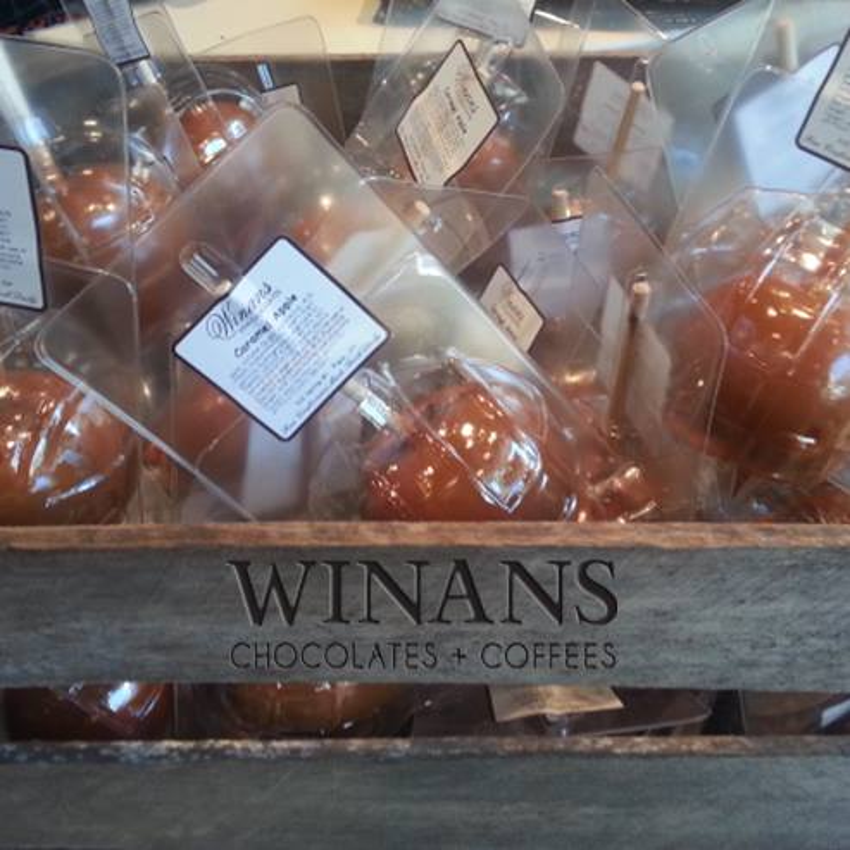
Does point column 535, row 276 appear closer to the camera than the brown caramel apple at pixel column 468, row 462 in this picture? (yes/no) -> no
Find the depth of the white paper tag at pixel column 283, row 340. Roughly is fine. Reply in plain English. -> 25 in or so.
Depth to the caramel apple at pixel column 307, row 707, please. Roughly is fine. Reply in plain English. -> About 28 in from the camera.
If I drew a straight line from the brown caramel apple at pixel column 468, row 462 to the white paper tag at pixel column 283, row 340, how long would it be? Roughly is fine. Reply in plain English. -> Roughly 3 in.
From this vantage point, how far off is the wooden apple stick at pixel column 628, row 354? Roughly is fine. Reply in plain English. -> I'd say 28 in.
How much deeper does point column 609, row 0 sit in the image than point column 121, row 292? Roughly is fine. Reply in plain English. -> Around 10 in, I think.
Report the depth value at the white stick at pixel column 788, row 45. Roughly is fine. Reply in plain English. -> It's roughly 31 in from the lens.
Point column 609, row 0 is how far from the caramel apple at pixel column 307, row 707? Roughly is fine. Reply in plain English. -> That's roughly 17 in.
